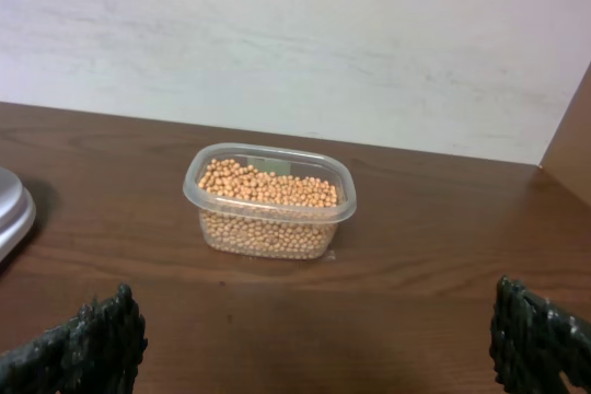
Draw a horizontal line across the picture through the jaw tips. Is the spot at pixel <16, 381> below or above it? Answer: The spot at pixel <16, 381> appears below the jaw tips in the picture.
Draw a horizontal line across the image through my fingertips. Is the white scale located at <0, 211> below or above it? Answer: In the image, the white scale located at <0, 211> is above the fingertips.
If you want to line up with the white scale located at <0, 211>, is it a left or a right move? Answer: Looks like left.
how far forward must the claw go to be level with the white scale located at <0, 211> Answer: 18.6 centimetres forward.
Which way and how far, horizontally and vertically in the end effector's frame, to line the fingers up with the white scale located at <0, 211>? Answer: It's 25.8 centimetres left and 6.3 centimetres down.
